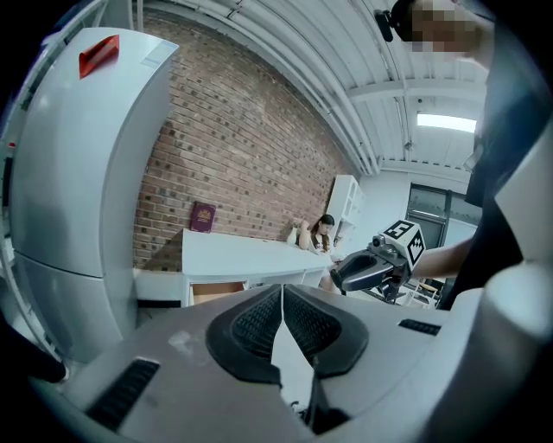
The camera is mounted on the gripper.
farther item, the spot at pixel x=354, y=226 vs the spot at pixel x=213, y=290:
the spot at pixel x=354, y=226
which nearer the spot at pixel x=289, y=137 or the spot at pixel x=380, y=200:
the spot at pixel x=289, y=137
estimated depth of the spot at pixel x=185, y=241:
0.7 m
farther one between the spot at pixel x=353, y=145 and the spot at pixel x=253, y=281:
the spot at pixel x=353, y=145
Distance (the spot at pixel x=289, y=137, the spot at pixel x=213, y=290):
1.5 m
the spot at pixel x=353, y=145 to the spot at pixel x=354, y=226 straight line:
1.5 m
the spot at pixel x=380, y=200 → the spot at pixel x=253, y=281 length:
2.9 m
